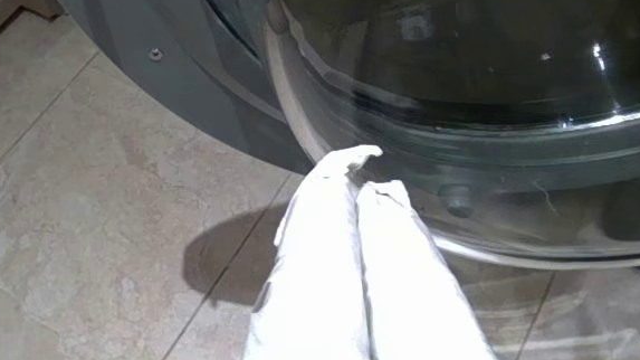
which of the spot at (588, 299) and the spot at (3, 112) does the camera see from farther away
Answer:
the spot at (3, 112)
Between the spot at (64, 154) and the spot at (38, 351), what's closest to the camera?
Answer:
the spot at (38, 351)
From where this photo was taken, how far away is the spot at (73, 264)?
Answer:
32.5 inches
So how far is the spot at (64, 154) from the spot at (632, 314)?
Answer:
27.4 inches
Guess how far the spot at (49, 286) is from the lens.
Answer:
31.9 inches
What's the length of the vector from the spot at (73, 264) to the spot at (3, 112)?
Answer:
10.0 inches
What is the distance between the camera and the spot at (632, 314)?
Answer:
31.4 inches
